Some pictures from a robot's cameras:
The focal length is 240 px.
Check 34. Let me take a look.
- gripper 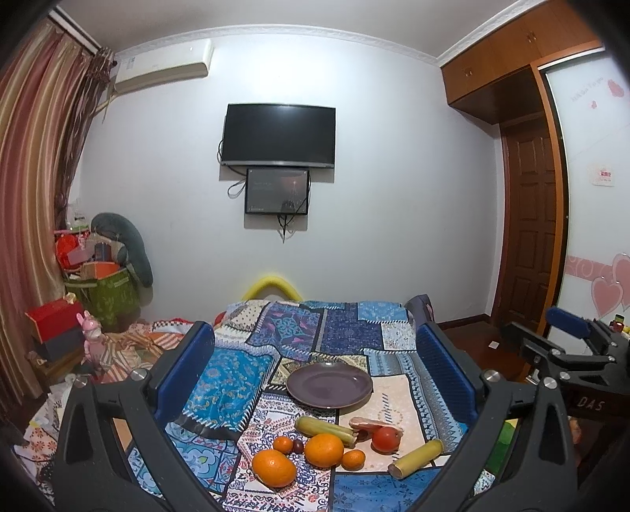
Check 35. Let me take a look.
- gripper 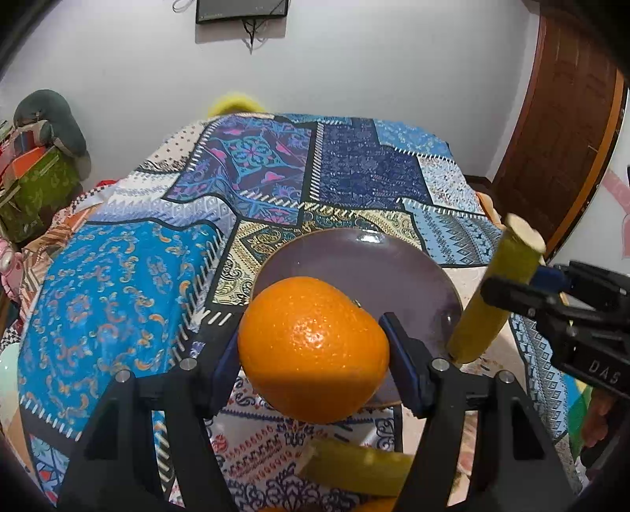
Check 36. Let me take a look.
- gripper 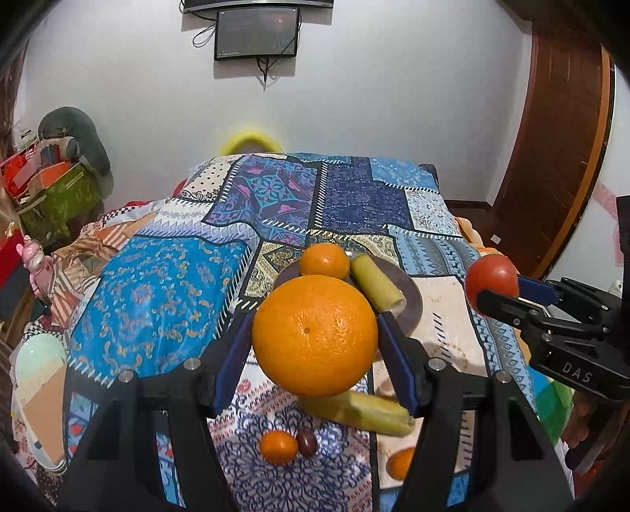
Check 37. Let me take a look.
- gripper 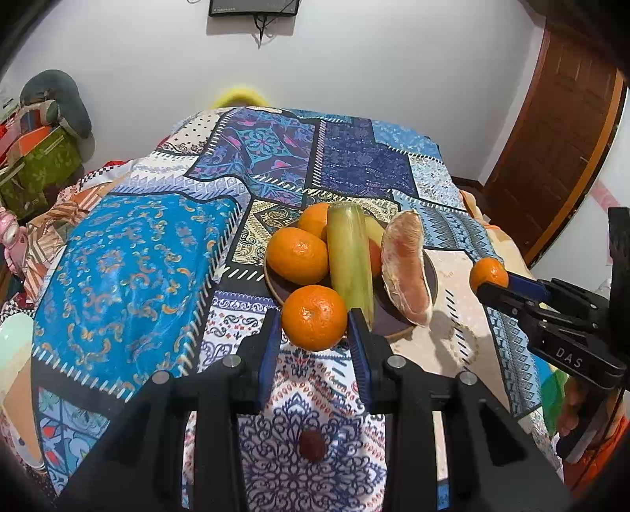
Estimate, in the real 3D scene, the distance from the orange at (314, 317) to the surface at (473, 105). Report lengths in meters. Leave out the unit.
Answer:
1.95
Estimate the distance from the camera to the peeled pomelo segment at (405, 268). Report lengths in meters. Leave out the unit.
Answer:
0.21
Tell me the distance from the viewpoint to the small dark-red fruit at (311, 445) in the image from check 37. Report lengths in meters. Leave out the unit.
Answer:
0.14
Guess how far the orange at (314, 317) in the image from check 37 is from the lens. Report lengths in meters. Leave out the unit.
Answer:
0.11
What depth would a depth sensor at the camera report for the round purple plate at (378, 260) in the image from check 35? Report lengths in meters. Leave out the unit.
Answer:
0.25
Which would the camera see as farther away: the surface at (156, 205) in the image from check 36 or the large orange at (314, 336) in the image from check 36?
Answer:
surface at (156, 205) in the image from check 36
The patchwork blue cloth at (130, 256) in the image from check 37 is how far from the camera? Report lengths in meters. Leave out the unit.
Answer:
0.19
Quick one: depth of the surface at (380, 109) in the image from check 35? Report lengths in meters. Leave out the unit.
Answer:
1.16
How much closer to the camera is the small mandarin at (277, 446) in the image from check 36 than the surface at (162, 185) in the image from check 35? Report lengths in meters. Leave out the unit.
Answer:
0.13
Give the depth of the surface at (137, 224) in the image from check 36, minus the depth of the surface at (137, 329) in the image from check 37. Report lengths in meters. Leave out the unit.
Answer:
0.39
